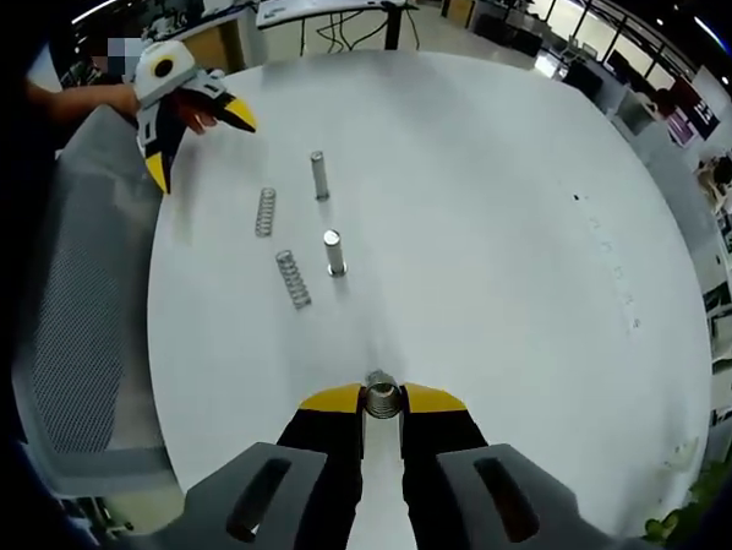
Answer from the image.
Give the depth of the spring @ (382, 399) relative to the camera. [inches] 4.3
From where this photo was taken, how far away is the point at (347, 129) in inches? 12.0
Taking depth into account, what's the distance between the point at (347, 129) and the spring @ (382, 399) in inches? 12.6
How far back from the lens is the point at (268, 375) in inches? 7.6
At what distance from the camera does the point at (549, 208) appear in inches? 10.8
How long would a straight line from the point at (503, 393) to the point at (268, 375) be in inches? 8.1
